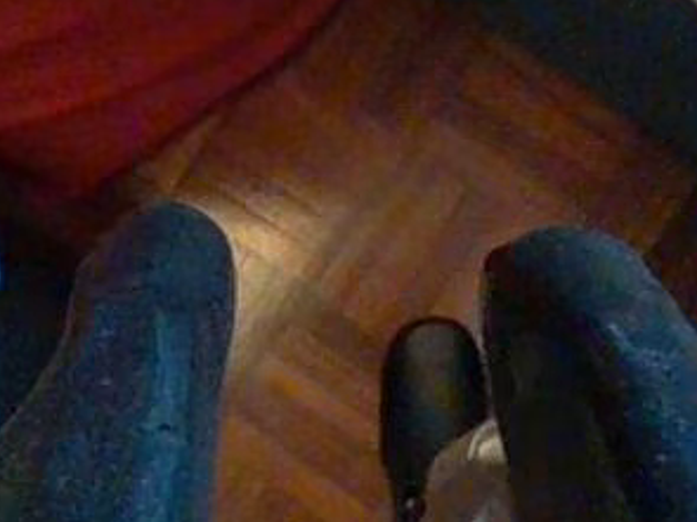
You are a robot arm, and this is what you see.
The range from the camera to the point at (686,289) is 65 cm.
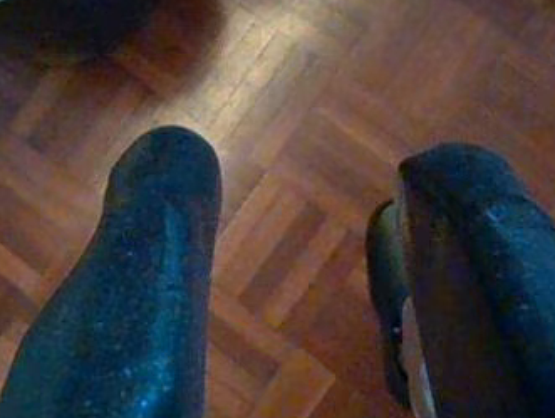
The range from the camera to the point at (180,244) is 7 cm.
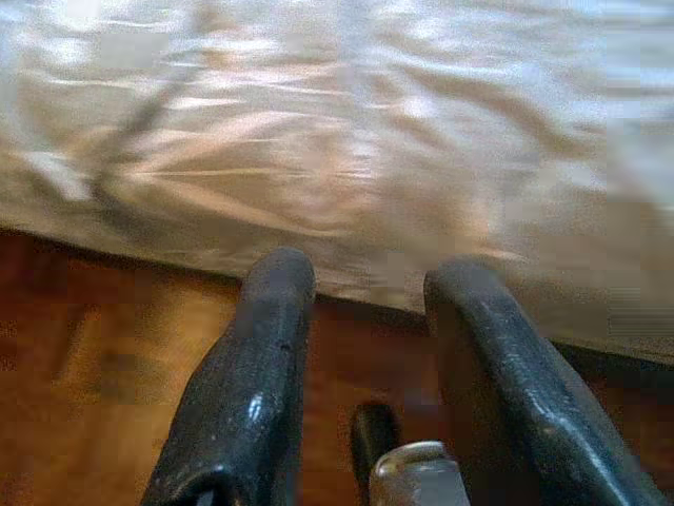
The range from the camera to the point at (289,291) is 8 cm.
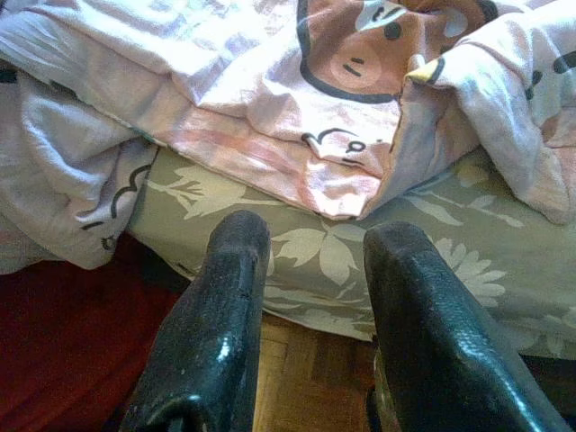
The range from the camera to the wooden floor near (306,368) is 66 cm.
